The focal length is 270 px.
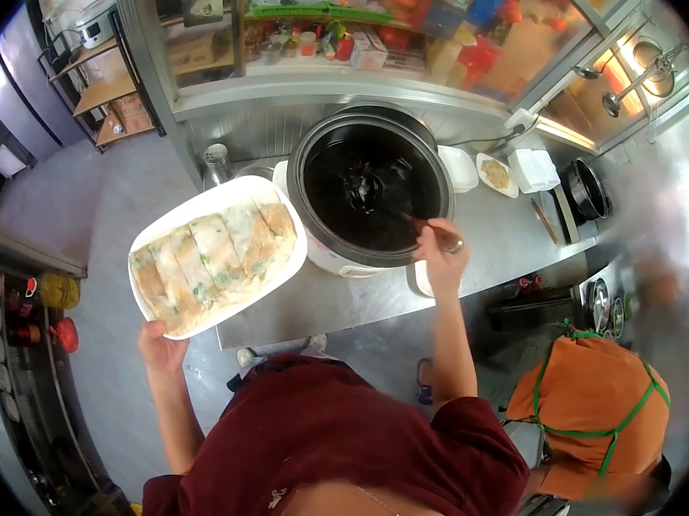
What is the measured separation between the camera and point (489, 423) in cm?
23.4

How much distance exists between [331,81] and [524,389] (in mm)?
1003

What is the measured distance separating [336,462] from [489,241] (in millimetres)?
881

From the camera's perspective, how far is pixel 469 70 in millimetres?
1398

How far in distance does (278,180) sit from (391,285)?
1.357 feet

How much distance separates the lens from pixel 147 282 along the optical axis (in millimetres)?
255

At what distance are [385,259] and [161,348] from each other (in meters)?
0.357

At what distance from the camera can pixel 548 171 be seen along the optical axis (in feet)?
2.896

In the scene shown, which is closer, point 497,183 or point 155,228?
point 155,228

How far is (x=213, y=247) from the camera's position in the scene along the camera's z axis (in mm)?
287

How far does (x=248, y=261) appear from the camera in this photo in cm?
30.1

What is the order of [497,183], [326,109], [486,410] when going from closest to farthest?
[486,410] → [326,109] → [497,183]

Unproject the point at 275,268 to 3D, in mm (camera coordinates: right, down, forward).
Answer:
(-82, 12, 307)

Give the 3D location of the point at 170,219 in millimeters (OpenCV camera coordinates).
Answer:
(-226, -50, 289)

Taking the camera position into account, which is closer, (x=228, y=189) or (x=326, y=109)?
(x=228, y=189)

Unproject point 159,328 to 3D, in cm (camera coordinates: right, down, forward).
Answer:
(-21.3, 8.2, 24.3)

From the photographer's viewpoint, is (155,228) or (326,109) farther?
(326,109)

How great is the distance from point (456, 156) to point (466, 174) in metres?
0.068

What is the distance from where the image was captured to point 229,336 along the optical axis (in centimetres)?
56.5

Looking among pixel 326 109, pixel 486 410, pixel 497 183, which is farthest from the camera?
pixel 497 183

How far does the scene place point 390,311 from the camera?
0.685 m

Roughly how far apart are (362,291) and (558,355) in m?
0.620

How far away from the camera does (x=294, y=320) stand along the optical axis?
2.042 feet
